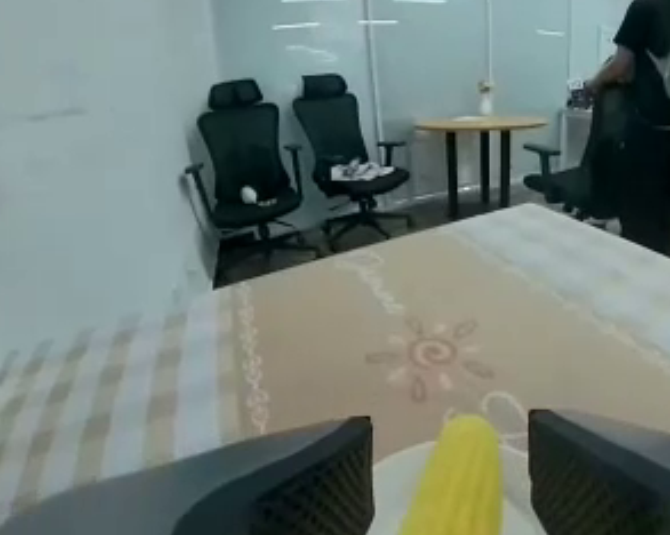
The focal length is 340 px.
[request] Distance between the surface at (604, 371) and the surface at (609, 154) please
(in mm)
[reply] 1393 millimeters
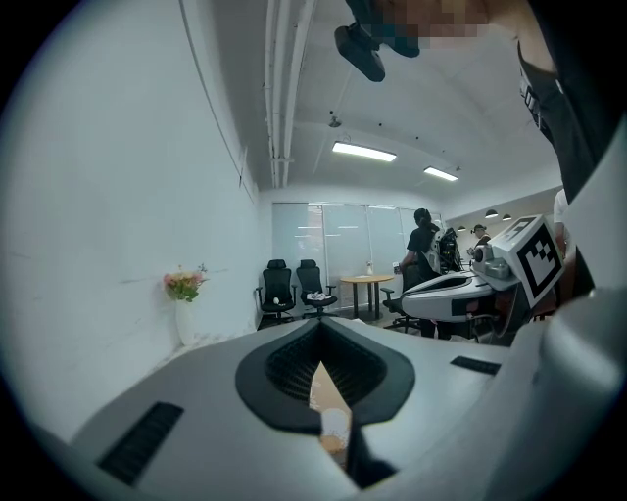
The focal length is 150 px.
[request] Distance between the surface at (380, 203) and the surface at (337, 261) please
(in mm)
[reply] 1798 millimeters
